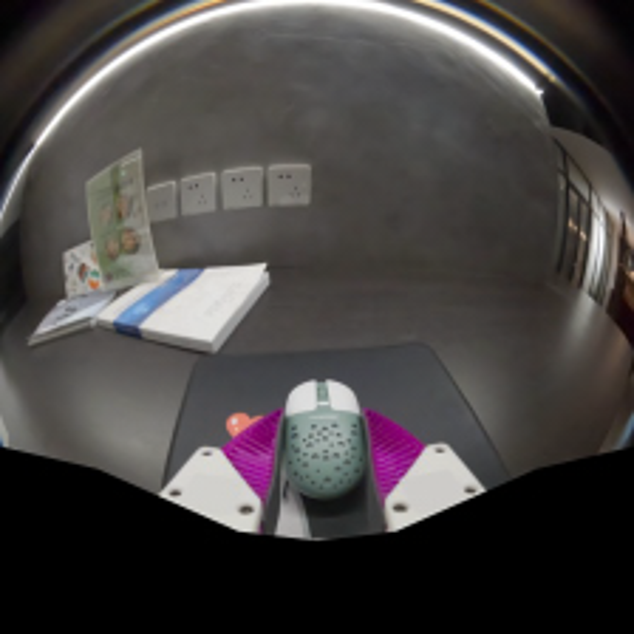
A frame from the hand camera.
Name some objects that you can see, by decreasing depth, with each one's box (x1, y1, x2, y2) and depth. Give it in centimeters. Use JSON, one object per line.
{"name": "white wall socket", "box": [266, 164, 311, 207], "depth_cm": 46.5}
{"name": "white wall socket", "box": [221, 167, 263, 209], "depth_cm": 45.8}
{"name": "white wall socket", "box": [181, 173, 215, 215], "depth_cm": 44.8}
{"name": "white wall socket", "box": [147, 181, 178, 224], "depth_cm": 44.7}
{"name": "white book", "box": [96, 263, 269, 351], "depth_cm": 34.2}
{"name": "black mouse pad", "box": [164, 345, 509, 538], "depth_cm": 25.5}

